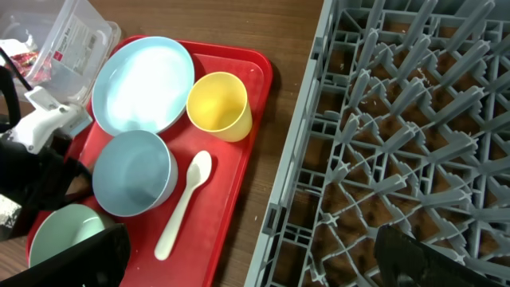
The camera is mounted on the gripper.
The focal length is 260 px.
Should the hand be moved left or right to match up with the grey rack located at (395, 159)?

right

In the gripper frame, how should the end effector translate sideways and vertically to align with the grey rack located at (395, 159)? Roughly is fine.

17 cm to the right, 8 cm down

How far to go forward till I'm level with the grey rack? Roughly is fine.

20 cm

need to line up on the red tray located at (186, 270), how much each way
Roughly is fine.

9 cm to the left, 22 cm down

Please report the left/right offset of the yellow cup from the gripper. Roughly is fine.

5 cm to the left

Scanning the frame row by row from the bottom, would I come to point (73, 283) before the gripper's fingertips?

yes

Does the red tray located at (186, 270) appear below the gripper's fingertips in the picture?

yes

